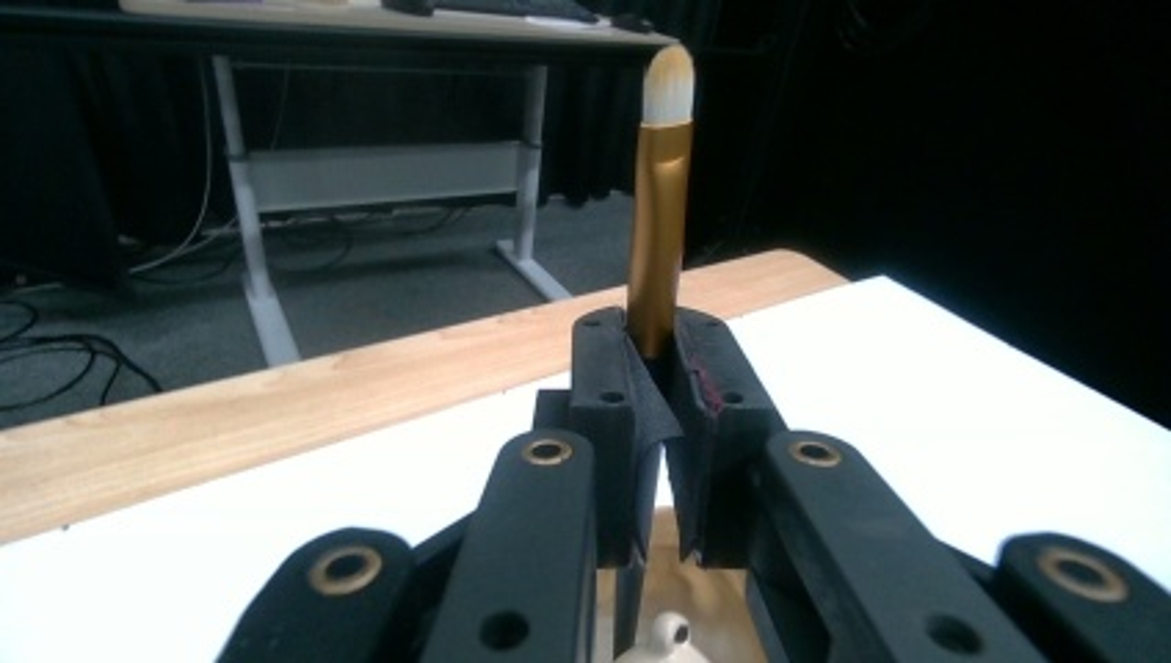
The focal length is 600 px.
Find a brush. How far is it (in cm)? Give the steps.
Pixel: (658, 208)
Edges: (648, 358), (671, 49)
Apparent span = sqrt((671 - 648)^2 + (358 - 49)^2) = 310 px
Physical span ≈ 4.9 cm
Depth = focal length * physical span / apparent span = 600 * 4.9 / 310 = 9.5 cm
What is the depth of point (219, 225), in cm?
168.7
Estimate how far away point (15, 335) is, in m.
1.364
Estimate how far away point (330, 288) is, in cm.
168.1
